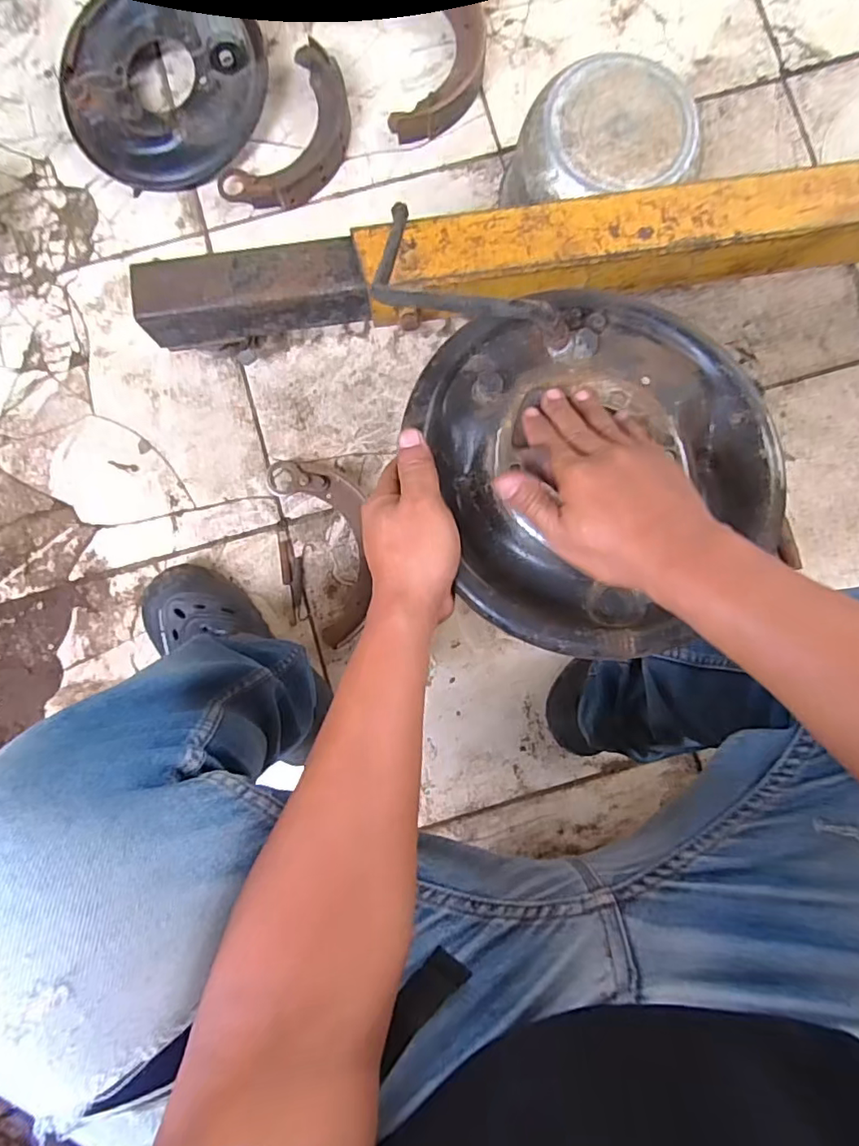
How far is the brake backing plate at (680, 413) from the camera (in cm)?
39.5
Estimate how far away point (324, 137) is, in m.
0.716
